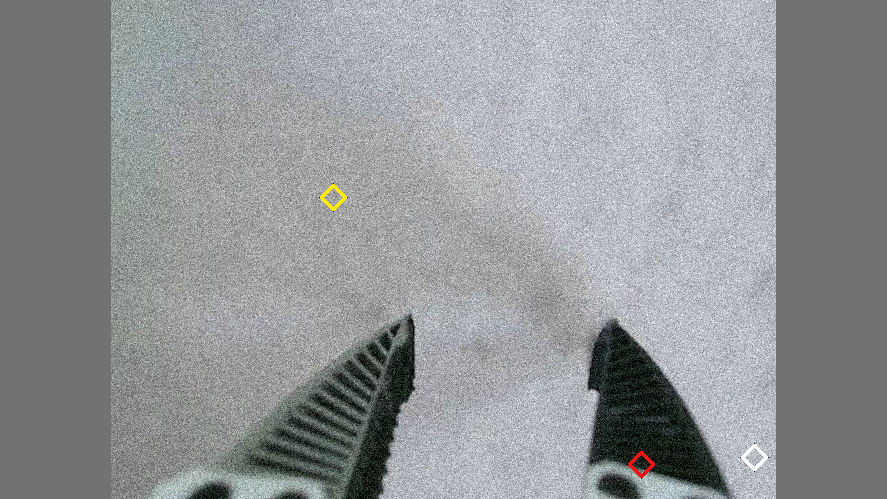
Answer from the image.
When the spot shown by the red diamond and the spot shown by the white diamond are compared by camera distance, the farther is the spot shown by the white diamond.
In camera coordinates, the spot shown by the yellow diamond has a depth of 12.5 cm.
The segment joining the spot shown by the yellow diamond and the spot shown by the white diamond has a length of 14.4 cm.
